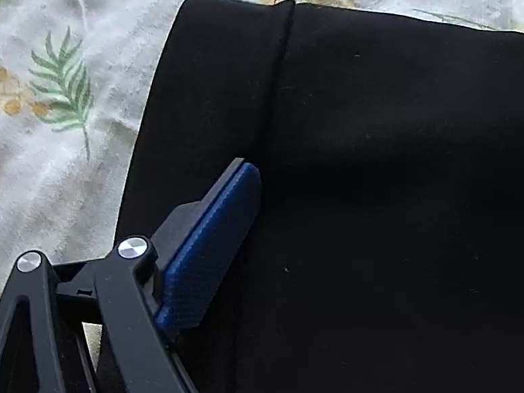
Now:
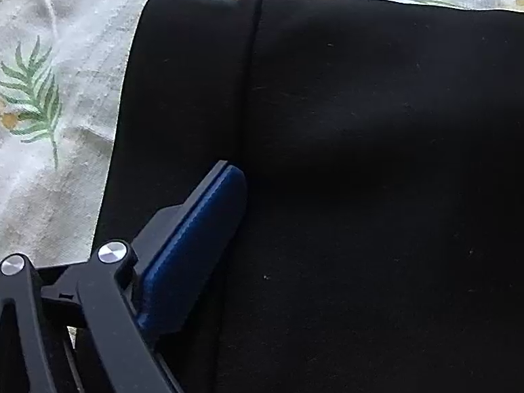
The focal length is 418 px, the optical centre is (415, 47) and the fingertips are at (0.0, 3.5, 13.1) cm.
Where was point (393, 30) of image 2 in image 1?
[413, 45]
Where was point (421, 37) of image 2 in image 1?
[438, 53]
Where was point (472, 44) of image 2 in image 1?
[485, 62]
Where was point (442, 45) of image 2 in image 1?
[457, 62]
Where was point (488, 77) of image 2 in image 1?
[500, 98]
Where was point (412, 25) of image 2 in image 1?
[431, 42]
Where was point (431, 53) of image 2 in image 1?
[447, 68]
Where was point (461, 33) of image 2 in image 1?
[475, 51]
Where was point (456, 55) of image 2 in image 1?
[472, 76]
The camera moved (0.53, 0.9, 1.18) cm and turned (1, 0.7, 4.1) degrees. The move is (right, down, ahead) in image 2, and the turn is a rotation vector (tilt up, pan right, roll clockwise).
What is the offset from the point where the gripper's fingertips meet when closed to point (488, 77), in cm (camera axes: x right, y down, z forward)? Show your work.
Same point in image 1: (500, 98)
Lens distortion: small
Without the rotation = (500, 98) rotated by (-1, -0.7, -4.1) degrees = (499, 99)
Parallax in y = 99 - 77 = 22 px
Pixels from centre = 99 - 47 = 52 px
Depth = (focal length · move down - pixels from centre · move ahead) / parallax = (418 · 0.9 - 52 · 1.18) / 22 = (376.2 - 61.36) / 22 = 314.84 / 22 = 14.3 cm
Right of the camera = (x - centre x) · depth / focal length = (488 - 415) · 14.3 / 418 = 2.5 cm
Down from the camera = (y - centre y) · depth / focal length = (77 - 47) · 14.3 / 418 = 1.0 cm
Offset = (right, down, depth) - fingertips = (2.5, 1.0, 14.3) - (0.0, 3.5, 13.1) = (2.5, -2.5, 1.2) cm
If I closed now, would that point be between the fingertips? no
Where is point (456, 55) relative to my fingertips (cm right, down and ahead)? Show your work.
Same point in image 1: (472, 76)
Lens distortion: small
Without the rotation = (472, 76) rotated by (-1, -0.7, -4.1) degrees = (469, 79)
Parallax in y = 79 - 55 = 24 px
Pixels from centre = 79 - 47 = 32 px
Depth = (focal length · move down - pixels from centre · move ahead) / parallax = (418 · 0.9 - 32 · 1.18) / 24 = (376.2 - 37.76) / 24 = 338.44 / 24 = 14.1 cm
Right of the camera = (x - centre x) · depth / focal length = (456 - 415) · 14.1 / 418 = 1.4 cm
Down from the camera = (y - centre y) · depth / focal length = (55 - 47) · 14.1 / 418 = 0.3 cm
Offset = (right, down, depth) - fingertips = (1.4, 0.3, 14.1) - (0.0, 3.5, 13.1) = (1.4, -3.2, 1.0) cm
If I closed now, would that point be between the fingertips? no
